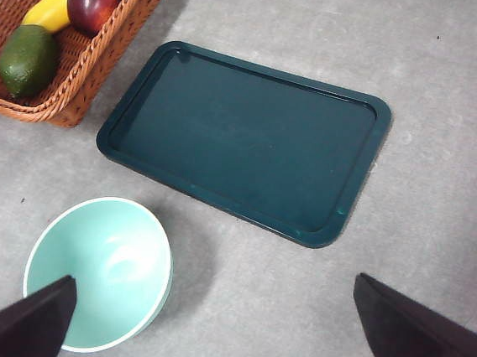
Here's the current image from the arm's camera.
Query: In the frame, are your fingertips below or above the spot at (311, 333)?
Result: Above
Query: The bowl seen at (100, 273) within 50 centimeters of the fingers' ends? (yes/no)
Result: Yes
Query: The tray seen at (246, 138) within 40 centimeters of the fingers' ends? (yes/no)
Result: Yes
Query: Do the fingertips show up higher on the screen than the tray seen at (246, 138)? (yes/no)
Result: No
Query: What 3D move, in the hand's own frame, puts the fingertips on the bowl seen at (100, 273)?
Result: 10.4 centimeters left, 11.8 centimeters down, 19.1 centimeters forward
